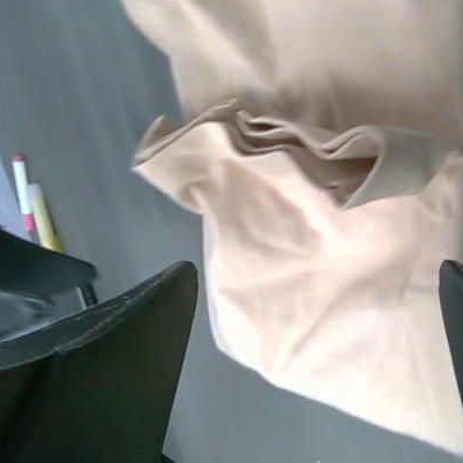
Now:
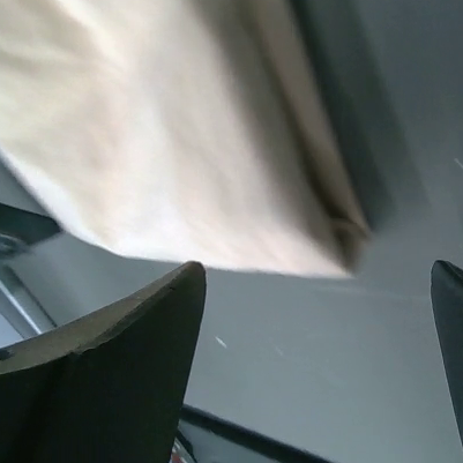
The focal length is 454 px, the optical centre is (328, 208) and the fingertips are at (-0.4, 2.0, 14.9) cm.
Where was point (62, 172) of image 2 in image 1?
[259, 320]
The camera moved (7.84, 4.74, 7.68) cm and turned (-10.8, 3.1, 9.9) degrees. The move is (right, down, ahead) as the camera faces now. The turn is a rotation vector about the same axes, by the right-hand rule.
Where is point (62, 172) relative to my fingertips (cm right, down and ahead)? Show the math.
Match in image 1: (259, 320)
Lens distortion: small
Corrected for the turn = (259, 320) rotated by (10.8, -3.1, -9.9) degrees = (249, 245)
Parallax in x = 249 - 62 = 187 px
Pixels from centre = 249 - 328 = -79 px
Depth = (focal length * move right - pixels from centre * move ahead) / parallax = (454 * 7.84 - (-79) * 7.68) / 187 = (3559.36 - (-606.72)) / 187 = 4166.08 / 187 = 22.3 cm
Right of the camera = (x - centre x) * depth / focal length = (62 - 328) * 22.3 / 454 = -13.1 cm
Down from the camera = (y - centre y) * depth / focal length = (172 - 208) * 22.3 / 454 = -1.8 cm
Offset = (right, down, depth) - fingertips = (-13.1, -1.8, 22.3) - (-0.4, 2.0, 14.9) = (-12.7, -3.8, 7.4) cm
Would closing now pinch that exact spot? no
